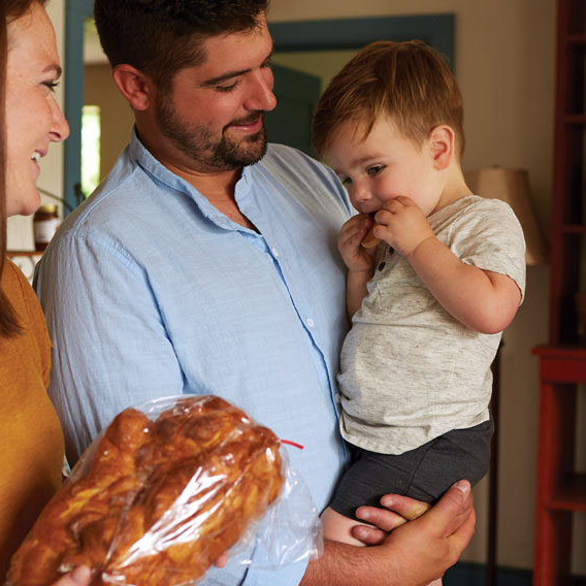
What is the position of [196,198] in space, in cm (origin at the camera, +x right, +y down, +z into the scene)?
(-15, -14, 143)

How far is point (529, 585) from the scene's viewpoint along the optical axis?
4.15 m

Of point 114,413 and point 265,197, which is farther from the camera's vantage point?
point 265,197

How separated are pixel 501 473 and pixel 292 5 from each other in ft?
7.61

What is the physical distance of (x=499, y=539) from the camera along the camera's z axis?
419 cm

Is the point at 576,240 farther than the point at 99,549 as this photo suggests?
Yes

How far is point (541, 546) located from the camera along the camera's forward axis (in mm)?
3642

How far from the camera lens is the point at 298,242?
1.59 m

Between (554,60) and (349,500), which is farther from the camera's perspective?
(554,60)

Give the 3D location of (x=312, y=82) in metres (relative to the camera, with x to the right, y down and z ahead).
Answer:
(0.11, -1.20, 5.34)

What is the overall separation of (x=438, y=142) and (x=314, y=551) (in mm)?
744

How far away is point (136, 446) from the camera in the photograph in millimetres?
945

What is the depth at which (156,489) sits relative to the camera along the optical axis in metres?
0.89

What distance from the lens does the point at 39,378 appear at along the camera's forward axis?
45.0 inches

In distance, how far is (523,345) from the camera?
4.06 m

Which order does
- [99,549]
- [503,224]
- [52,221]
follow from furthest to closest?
1. [52,221]
2. [503,224]
3. [99,549]

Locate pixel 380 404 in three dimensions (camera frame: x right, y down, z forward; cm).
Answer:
(13, 17, 145)

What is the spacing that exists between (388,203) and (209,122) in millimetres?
305

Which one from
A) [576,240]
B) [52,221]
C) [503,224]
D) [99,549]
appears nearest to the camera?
[99,549]

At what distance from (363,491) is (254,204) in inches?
19.3

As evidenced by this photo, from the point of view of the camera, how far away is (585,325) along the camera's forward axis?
3.60 m

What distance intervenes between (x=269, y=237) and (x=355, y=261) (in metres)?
0.15

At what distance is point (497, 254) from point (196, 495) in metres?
0.73
